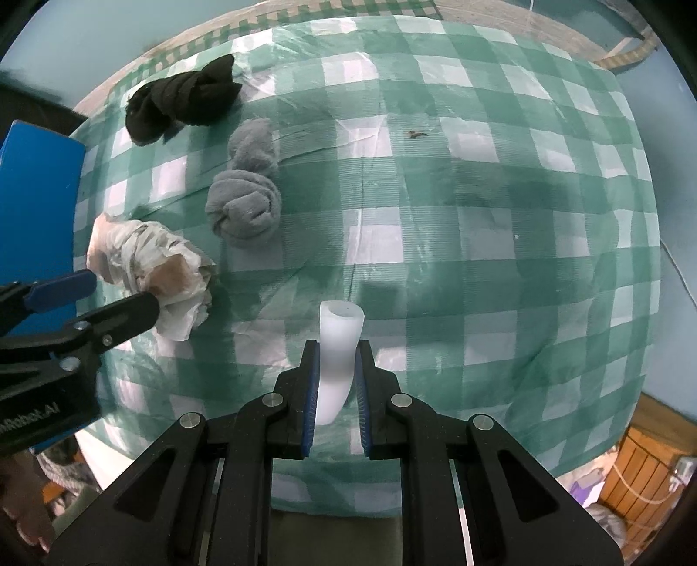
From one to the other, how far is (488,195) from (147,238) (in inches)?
7.57

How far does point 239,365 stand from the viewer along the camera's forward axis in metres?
0.154

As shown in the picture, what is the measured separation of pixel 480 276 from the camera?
0.134m

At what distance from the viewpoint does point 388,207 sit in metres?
0.139

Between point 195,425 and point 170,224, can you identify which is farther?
point 170,224

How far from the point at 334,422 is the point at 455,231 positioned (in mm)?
131

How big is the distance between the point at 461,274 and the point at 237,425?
127mm

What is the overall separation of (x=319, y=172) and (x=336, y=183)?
0.49 inches

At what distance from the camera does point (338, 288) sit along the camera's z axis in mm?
144

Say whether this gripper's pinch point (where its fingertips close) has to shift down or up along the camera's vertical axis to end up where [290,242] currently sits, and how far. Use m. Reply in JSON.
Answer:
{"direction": "up", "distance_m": 0.058}

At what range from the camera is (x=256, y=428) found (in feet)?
0.208

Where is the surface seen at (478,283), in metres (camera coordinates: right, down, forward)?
(0.078, 0.001, 0.134)

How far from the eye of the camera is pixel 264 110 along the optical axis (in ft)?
0.472

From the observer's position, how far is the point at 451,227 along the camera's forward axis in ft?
0.442

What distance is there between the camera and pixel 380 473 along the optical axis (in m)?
0.146

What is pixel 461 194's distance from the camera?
0.436ft

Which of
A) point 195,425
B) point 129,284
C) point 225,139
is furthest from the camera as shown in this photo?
point 225,139

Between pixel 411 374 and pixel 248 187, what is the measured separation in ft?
0.424

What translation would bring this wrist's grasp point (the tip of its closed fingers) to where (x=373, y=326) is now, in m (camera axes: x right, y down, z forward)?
(0.018, -0.013, 0.013)

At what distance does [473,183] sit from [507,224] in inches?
1.21

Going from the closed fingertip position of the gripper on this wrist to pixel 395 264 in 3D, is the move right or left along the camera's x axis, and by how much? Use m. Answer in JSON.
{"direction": "right", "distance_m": 0.030}

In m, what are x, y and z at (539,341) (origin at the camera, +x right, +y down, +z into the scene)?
(0.126, 0.037, 0.129)

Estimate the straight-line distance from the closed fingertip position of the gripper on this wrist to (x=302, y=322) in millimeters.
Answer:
30

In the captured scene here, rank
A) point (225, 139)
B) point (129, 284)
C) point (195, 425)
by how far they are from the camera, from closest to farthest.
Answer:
point (195, 425) < point (129, 284) < point (225, 139)

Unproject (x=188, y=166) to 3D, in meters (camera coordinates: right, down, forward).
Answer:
(-0.102, -0.079, 0.152)

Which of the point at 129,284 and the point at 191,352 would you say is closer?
the point at 129,284

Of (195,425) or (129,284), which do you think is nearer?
(195,425)
